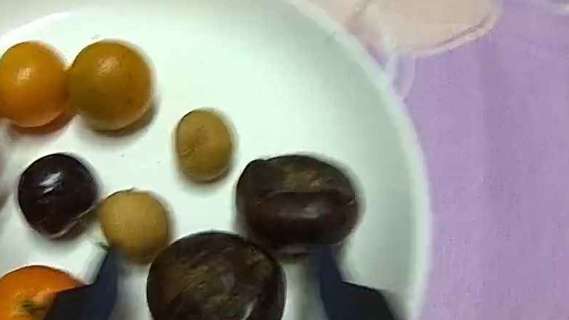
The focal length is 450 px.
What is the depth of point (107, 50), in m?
0.170
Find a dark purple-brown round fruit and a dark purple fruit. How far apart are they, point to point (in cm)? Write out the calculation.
Dark purple-brown round fruit: pixel (293, 200), depth ≈ 13.1 cm
Dark purple fruit: pixel (56, 187), depth ≈ 14.5 cm
Offset across the image ≈ 7.8 cm
Depth offset = 14.5 - 13.1 = 1.4 cm
Total distance = √(offset across the image² + depth offset²) = √(7.8² + 1.4²) = 7.9 cm
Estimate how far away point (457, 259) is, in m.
0.151
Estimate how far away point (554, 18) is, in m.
0.238
